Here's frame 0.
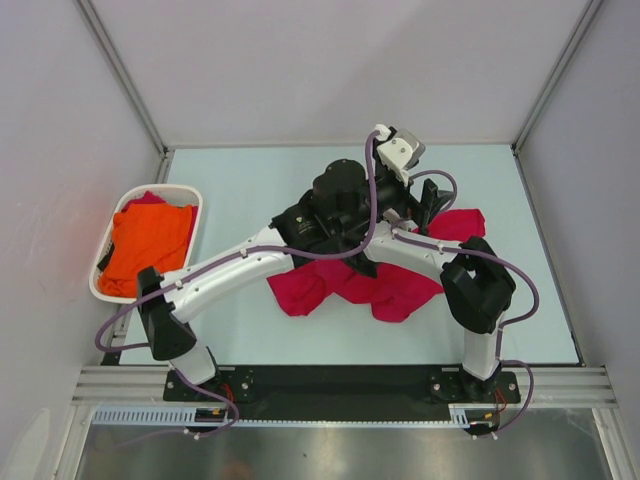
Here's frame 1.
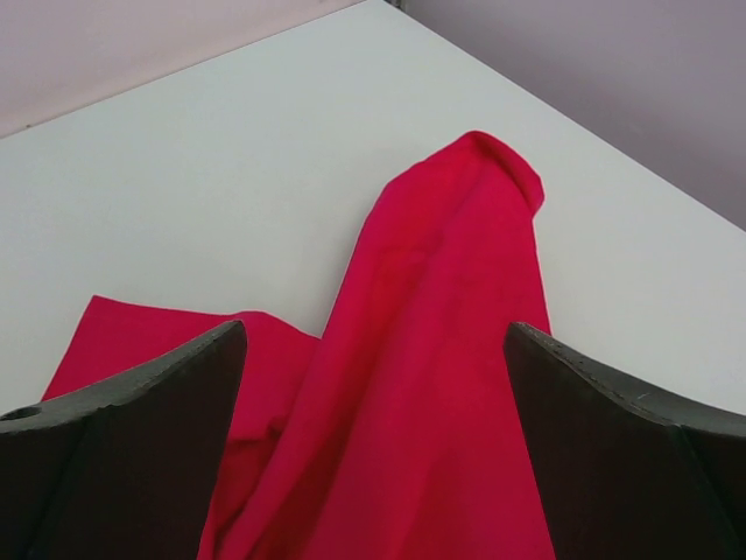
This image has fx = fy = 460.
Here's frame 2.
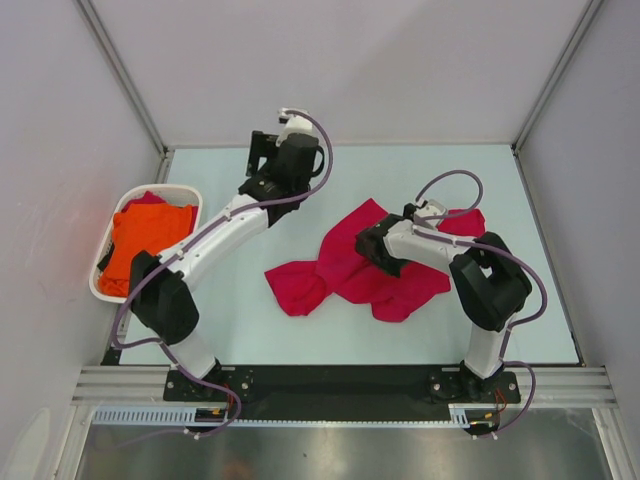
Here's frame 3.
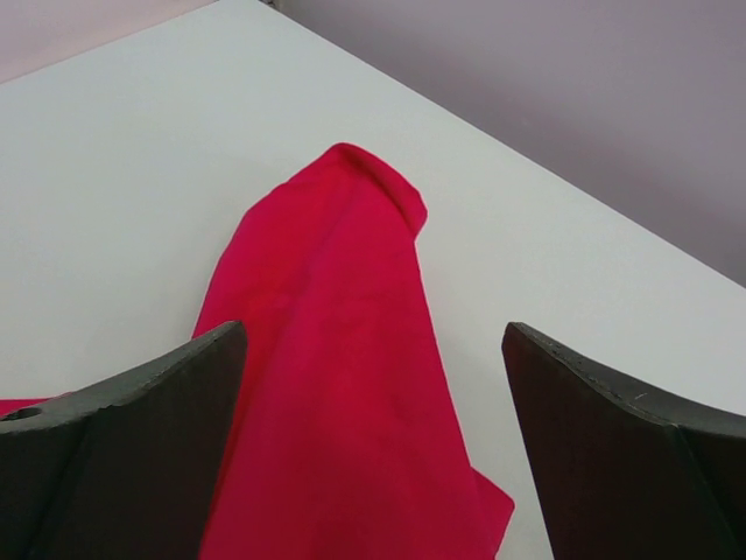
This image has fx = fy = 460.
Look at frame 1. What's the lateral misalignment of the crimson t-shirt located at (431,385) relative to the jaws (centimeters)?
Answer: right 3 cm
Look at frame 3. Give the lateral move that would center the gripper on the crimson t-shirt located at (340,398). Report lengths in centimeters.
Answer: left 2 cm
